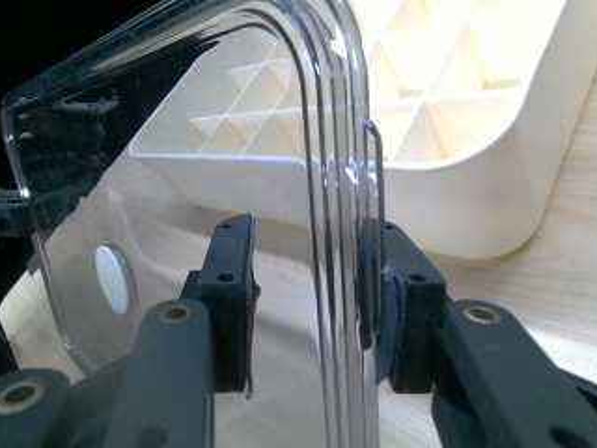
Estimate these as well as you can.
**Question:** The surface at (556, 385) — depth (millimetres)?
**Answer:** 57 mm.

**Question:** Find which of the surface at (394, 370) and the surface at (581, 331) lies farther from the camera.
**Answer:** The surface at (581, 331).

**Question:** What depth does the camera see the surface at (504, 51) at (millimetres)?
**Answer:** 238 mm.

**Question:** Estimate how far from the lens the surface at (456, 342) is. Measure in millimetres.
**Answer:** 68 mm.

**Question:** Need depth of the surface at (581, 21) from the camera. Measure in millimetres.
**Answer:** 180 mm.

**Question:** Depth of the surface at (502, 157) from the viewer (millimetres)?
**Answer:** 143 mm.

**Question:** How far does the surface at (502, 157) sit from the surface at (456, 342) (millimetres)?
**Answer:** 97 mm.

